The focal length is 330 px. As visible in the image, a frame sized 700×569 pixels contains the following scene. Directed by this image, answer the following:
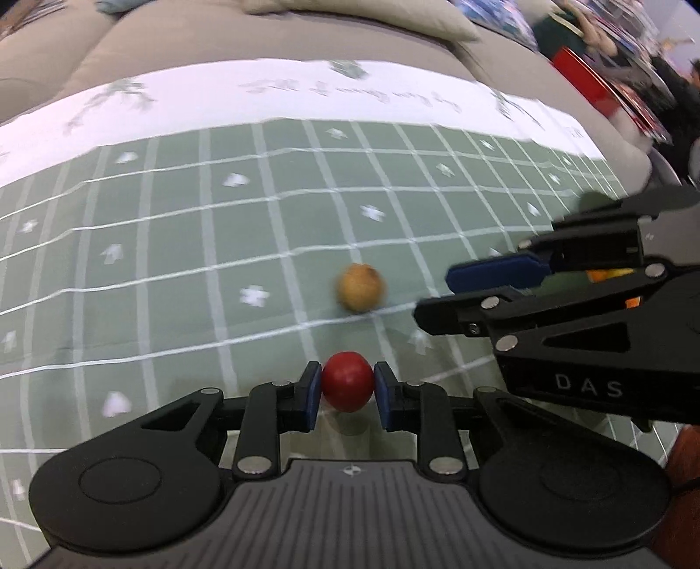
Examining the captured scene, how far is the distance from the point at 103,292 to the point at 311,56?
0.37m

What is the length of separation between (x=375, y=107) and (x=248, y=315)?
26.0 cm

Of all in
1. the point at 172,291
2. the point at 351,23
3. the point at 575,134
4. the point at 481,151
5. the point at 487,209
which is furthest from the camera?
the point at 575,134

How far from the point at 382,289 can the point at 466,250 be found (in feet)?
0.31

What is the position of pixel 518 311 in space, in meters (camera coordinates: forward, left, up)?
(0.096, -0.054, -0.006)

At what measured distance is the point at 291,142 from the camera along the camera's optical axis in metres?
0.25

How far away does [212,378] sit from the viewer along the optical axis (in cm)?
16.0

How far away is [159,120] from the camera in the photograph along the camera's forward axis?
0.23 m

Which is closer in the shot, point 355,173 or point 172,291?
point 172,291

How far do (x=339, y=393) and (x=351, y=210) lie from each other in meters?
0.14

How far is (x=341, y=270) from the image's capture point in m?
0.21

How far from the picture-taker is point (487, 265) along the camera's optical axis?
5.78 inches

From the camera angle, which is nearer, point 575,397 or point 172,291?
point 575,397

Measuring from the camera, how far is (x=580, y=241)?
0.375 feet

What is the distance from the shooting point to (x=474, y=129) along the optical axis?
340 millimetres

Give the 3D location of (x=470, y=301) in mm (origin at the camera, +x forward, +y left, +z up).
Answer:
(122, -46, -3)

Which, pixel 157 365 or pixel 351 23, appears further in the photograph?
pixel 351 23

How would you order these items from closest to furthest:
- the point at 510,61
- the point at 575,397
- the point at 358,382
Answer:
the point at 575,397 < the point at 358,382 < the point at 510,61

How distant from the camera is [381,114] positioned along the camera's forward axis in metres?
0.30

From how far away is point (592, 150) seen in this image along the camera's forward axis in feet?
1.51

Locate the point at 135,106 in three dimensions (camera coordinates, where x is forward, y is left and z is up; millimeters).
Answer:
(236, 220, 189)

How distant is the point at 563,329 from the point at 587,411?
213 mm

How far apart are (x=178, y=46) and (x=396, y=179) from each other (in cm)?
37.1
